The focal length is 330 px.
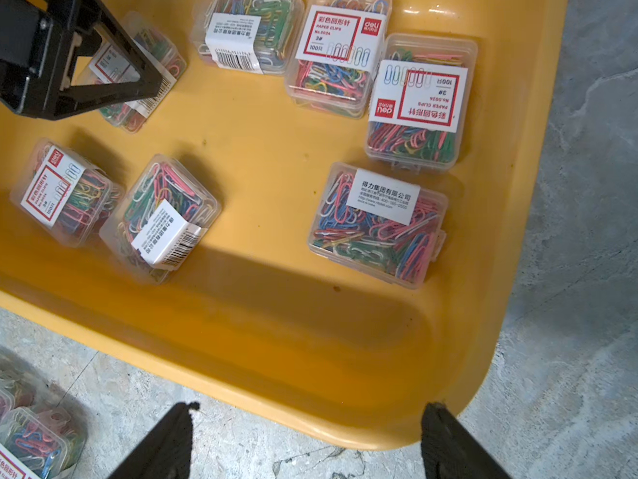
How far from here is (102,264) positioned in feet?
0.724

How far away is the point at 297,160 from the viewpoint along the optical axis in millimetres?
220

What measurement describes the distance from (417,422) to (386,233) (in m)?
0.088

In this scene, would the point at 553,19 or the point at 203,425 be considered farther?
the point at 203,425

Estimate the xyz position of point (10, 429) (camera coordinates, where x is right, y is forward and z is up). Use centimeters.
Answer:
(-20.8, 20.8, -11.9)

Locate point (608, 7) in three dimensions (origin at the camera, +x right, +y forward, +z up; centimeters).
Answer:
(17.2, 20.4, 13.0)

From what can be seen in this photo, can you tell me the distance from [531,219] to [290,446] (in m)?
0.191

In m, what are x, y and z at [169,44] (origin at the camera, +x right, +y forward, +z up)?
(-0.107, 0.228, 0.130)

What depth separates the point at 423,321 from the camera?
0.195 metres

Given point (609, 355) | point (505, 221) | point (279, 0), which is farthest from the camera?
point (279, 0)

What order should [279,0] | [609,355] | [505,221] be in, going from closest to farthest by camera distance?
[505,221]
[609,355]
[279,0]

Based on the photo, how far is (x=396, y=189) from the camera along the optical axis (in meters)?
0.180

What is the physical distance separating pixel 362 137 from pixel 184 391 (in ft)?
0.650

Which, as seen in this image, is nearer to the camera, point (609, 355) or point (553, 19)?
point (553, 19)

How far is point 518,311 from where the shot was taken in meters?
0.191

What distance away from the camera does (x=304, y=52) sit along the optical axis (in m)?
0.199

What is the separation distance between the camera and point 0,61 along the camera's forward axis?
5.62 inches

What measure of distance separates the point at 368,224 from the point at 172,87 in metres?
0.181

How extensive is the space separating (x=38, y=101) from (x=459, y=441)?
8.72 inches

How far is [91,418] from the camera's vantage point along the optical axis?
0.226m

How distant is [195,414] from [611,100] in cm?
31.1

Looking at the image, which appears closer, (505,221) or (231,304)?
(505,221)

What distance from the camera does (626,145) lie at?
19.3cm
